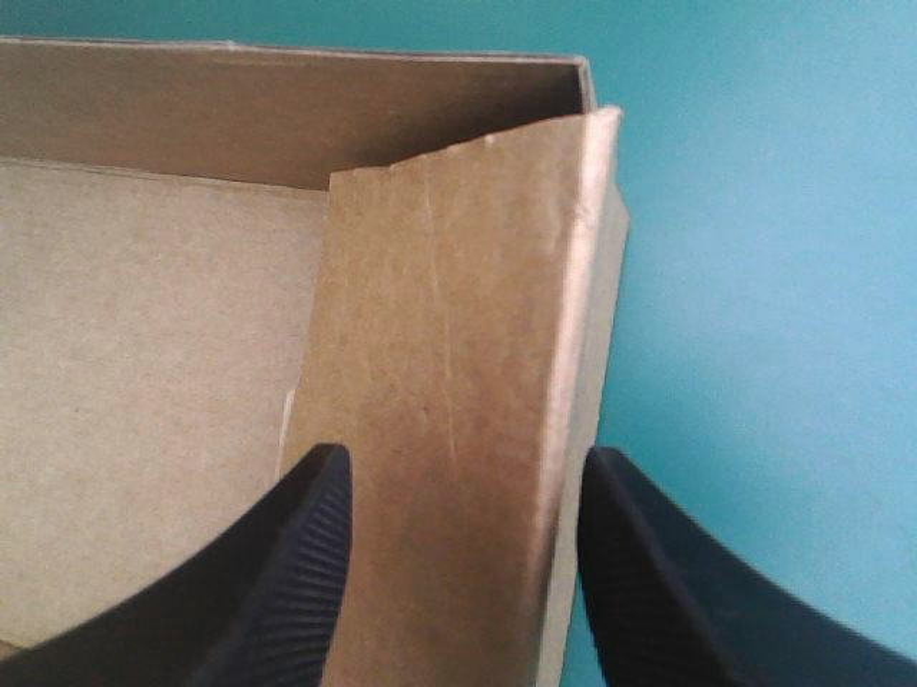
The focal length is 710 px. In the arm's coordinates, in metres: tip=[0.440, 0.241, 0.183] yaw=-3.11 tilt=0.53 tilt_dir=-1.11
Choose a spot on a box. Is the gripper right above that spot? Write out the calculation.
Box: at (275, 251)
Going straight down, the gripper lands at: (465, 495)
Error right in the image ≈ -0.087 m
Error up in the image ≈ 0.064 m
Image right, in the arm's axes = (cos(yaw), sin(yaw)) = (cos(-3.11), sin(-3.11)) = (-1.000, -0.032)
Image up, in the arm's axes = (-sin(yaw), cos(yaw)) = (0.032, -1.000)
Move = error right × image right + error up × image up = -0.087 × (-1.000, -0.032) + 0.064 × (0.032, -1.000) = (0.089, -0.061) m
Goal = tip + move = (0.440, 0.241) + (0.089, -0.061) = (0.529, 0.180) m
Length of the move = √(0.089² + (-0.061)²) = 0.108 m
Lined up (within 0.02 m)? 0.108 ≥ 0.02, so no
